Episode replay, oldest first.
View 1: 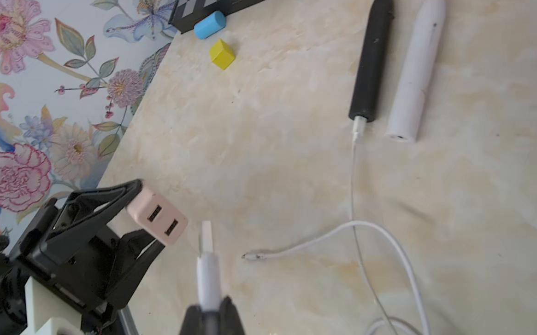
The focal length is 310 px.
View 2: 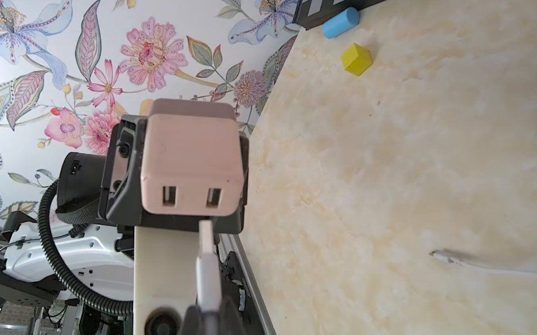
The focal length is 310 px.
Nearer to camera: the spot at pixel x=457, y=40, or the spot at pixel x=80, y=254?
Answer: the spot at pixel x=80, y=254
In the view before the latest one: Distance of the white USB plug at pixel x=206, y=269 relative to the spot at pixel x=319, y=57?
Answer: about 35.1 centimetres
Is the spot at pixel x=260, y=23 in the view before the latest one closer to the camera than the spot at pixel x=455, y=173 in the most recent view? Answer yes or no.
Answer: no
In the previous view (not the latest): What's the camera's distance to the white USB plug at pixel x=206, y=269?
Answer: about 9.6 centimetres
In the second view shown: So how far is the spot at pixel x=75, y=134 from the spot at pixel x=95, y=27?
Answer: about 24.5 centimetres
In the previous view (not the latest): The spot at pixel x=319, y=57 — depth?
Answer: about 39.9 centimetres
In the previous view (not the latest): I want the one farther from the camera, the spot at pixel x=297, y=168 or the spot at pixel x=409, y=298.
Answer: the spot at pixel x=297, y=168
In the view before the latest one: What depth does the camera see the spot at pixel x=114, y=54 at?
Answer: about 65.8 centimetres
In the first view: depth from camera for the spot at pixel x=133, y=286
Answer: about 24.6 centimetres
